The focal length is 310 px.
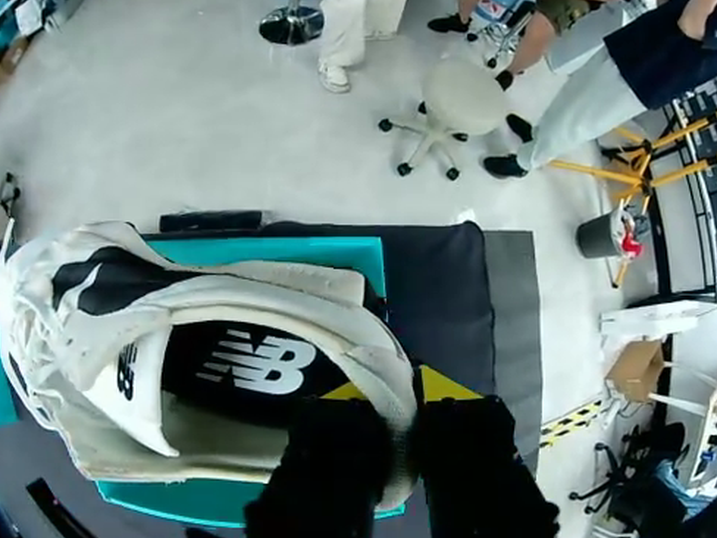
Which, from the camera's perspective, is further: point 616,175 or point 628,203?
point 628,203

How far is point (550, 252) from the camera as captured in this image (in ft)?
4.591

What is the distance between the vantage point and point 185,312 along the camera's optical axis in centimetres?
8.8

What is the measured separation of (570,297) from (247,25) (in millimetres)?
2373

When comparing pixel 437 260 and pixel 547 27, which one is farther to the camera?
pixel 547 27

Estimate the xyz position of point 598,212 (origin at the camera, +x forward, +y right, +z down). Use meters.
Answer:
(1.513, 1.522, -0.354)

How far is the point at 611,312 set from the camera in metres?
1.351

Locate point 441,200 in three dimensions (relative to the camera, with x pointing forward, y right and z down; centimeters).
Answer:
(132.5, 36.9, -30.7)

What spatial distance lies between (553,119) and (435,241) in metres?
1.075

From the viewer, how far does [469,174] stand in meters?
1.364

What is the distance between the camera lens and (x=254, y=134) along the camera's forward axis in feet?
3.981

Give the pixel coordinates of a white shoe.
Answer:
[204, 362]

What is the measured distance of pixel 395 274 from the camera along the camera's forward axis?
16.87 inches

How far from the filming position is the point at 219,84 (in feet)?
3.935

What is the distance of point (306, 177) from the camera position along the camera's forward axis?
123.5 centimetres

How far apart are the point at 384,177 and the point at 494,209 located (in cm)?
56.1

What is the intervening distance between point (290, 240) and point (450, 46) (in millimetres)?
1876

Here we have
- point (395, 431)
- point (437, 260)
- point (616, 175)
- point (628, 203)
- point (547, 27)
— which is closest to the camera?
point (395, 431)
